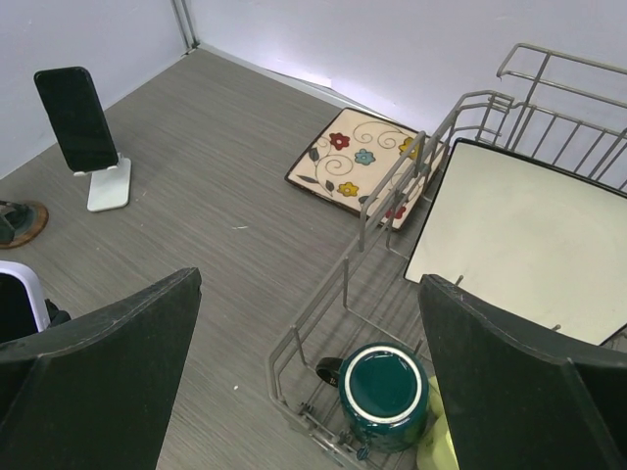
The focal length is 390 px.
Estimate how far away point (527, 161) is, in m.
0.319
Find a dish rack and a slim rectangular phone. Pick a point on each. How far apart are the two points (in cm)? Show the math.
Dish rack: pixel (362, 304), depth ≈ 52.4 cm
Slim rectangular phone: pixel (66, 88), depth ≈ 55.1 cm
Offset in the image plane ≈ 52.6 cm
Depth offset = 55.1 - 52.4 = 2.7 cm
Distance = √(offset in the image plane² + depth offset²) = √(52.6² + 2.7²) = 52.7 cm
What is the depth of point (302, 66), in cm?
79.7
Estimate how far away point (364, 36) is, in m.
0.660
